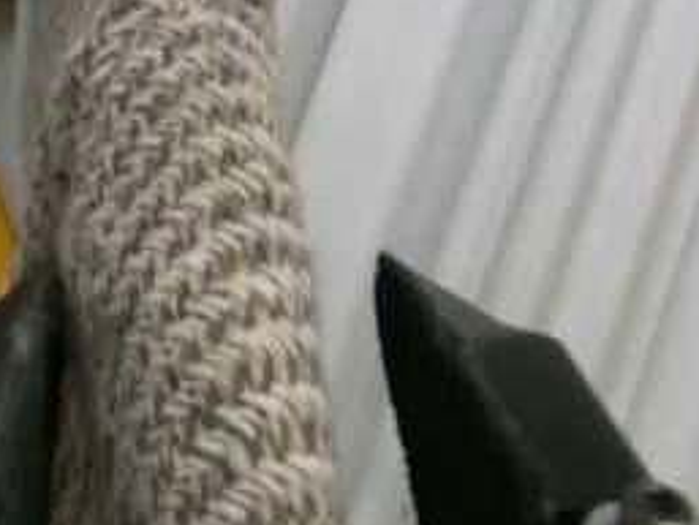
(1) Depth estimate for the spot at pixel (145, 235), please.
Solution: 11.9 centimeters.
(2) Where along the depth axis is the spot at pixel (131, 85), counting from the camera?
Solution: 12.7 centimeters.
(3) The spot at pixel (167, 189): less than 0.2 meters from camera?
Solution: Yep.
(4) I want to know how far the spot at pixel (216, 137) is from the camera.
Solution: 12.4 centimeters.
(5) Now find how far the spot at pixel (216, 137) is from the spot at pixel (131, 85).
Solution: 1.4 centimeters.
